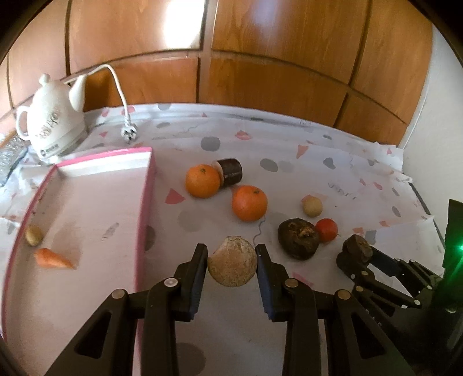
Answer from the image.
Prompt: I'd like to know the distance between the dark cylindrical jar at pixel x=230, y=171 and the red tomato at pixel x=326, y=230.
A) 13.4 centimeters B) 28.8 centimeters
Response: A)

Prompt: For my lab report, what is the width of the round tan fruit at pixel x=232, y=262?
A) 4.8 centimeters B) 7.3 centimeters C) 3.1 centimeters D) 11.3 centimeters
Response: C)

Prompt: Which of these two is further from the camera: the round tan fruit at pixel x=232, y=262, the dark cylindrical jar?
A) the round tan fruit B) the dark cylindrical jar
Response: B)

